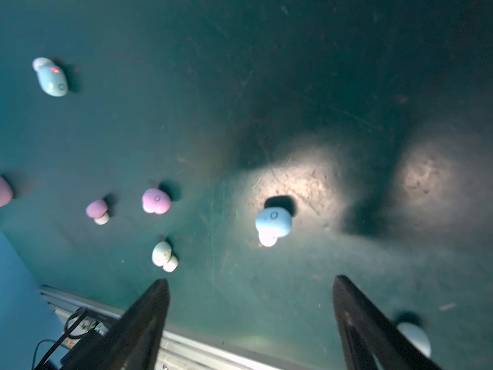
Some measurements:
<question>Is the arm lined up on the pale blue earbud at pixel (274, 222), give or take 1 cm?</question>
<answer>no</answer>
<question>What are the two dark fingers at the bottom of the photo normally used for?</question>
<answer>Gripping and picking things up</answer>
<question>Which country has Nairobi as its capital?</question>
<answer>Kenya</answer>
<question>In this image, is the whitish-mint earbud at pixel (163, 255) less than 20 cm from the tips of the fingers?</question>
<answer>yes</answer>
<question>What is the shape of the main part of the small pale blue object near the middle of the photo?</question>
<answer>Rounded, like a dome</answer>
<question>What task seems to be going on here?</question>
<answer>A gripper seems to be getting ready to pick up small scattered objects from a dark surface.</answer>
